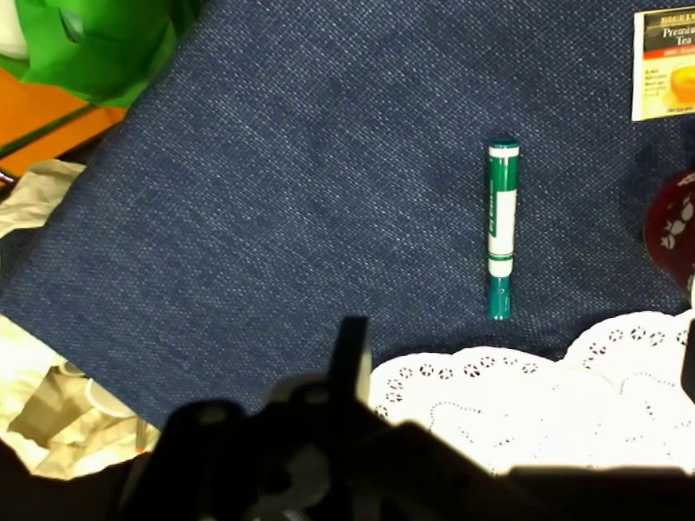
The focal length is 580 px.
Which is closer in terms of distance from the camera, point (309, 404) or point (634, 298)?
point (309, 404)

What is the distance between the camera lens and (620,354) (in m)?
0.44

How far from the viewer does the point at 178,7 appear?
874 millimetres

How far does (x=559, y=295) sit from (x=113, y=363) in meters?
0.36

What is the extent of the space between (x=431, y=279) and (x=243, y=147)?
162 mm

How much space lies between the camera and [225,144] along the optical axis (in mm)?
404

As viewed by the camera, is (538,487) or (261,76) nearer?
(538,487)

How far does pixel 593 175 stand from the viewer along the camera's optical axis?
1.256ft

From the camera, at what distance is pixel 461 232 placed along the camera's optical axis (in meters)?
0.41

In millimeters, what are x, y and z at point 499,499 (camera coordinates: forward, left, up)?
(76, -20, -32)

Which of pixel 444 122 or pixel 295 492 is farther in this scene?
pixel 444 122

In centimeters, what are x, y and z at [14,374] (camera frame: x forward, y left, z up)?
(64.2, 33.7, -11.8)

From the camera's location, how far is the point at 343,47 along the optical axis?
36.8cm

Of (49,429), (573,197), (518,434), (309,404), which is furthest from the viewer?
(49,429)

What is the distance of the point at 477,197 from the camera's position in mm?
401

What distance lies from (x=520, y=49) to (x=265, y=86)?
6.37 inches

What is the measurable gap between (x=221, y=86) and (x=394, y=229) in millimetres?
147

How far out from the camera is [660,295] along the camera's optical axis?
417 millimetres

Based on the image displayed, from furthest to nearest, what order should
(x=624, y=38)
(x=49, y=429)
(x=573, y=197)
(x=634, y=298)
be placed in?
(x=49, y=429), (x=634, y=298), (x=573, y=197), (x=624, y=38)

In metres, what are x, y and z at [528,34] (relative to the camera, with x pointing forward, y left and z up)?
(0.351, -0.111, 0.139)

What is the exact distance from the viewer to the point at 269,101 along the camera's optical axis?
1.274ft

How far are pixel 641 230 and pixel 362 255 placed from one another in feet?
0.66

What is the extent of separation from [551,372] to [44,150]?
0.79 m
